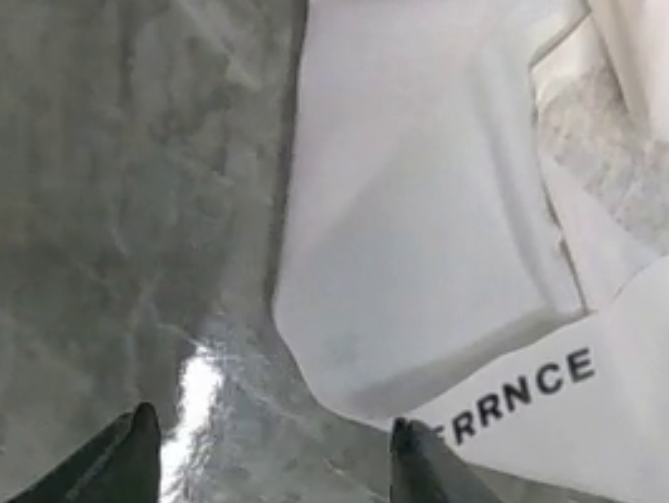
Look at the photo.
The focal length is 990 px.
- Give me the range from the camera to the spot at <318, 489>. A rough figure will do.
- 224 mm.
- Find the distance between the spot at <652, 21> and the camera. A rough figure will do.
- 216 mm.
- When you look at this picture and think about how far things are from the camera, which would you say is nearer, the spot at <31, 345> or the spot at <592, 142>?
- The spot at <31, 345>.
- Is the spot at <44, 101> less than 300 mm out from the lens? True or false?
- True.
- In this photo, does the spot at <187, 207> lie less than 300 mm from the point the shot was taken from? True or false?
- True.
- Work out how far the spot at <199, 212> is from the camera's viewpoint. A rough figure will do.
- 210 mm.
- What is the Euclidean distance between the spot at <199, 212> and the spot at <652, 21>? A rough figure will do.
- 105 mm.
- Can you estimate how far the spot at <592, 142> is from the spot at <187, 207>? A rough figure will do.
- 94 mm.
